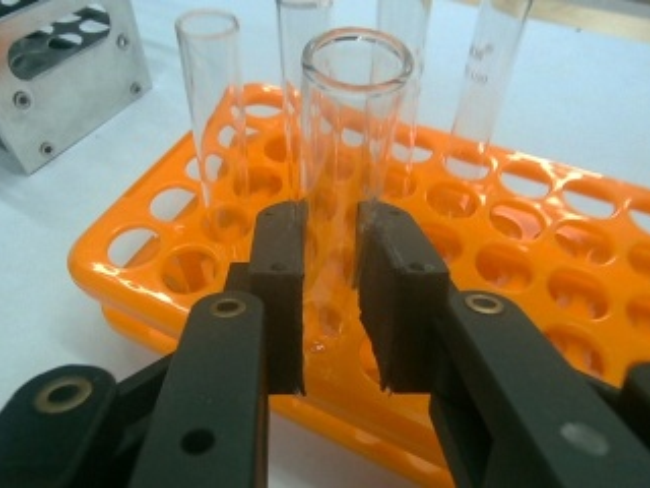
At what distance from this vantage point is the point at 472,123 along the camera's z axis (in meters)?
0.160

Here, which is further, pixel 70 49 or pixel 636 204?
pixel 70 49

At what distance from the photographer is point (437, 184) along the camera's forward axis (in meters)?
0.167

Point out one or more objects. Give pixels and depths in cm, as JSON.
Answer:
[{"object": "orange rack", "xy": [579, 265], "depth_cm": 14.4}]

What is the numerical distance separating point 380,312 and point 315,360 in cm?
3.2

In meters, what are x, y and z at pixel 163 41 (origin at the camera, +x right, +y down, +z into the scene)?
(-0.123, -0.153, 0.326)

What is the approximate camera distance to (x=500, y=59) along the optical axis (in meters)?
0.139

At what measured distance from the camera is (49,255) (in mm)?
198

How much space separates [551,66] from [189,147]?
0.887ft

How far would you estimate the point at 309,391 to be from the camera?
0.393ft

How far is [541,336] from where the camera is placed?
0.224 ft

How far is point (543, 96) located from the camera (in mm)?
293

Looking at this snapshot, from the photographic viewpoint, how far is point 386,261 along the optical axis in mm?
83

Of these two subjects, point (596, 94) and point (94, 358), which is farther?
point (596, 94)

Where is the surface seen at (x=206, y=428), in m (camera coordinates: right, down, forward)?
(-0.014, 0.021, 0.050)

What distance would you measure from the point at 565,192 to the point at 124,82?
246 mm

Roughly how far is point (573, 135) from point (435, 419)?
0.245m

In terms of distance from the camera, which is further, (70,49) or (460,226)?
(70,49)
